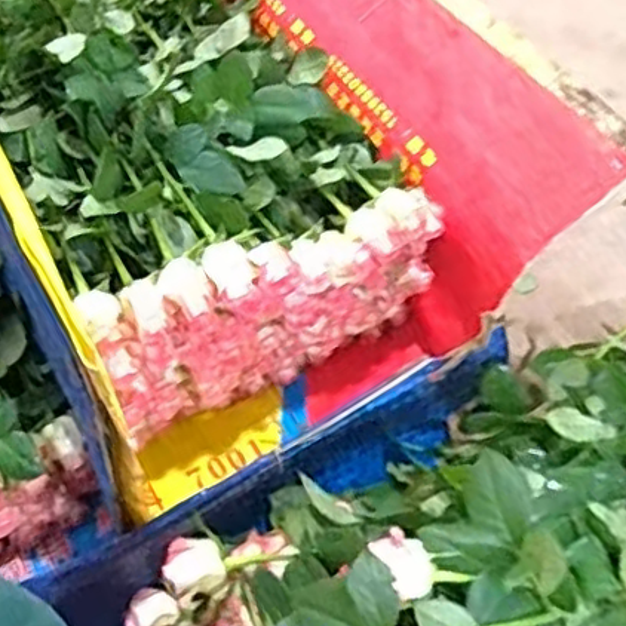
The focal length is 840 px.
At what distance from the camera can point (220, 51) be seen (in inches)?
38.70

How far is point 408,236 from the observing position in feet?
2.789

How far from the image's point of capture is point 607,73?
1.538m

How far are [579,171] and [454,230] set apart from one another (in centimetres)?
13.6

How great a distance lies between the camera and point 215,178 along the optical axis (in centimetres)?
86.8

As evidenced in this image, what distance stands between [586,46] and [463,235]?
2.914 feet

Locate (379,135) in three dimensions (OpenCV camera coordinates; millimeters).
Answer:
(72, -201, 946)

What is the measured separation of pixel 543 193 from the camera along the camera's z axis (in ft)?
2.745

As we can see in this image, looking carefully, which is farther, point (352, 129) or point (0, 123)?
point (352, 129)

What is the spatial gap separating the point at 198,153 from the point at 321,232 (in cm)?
15.1

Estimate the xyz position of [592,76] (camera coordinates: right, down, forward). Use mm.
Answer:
(488, -423, 1518)

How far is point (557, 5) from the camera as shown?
1.692m

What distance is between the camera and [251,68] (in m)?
0.923

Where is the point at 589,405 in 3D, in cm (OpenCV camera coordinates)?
(26.5, 8.5, 86.8)

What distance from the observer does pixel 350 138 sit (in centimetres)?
96.6

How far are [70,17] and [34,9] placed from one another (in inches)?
1.66

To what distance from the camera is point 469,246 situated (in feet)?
2.890

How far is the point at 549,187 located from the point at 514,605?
0.391m

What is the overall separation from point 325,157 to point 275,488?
351 mm
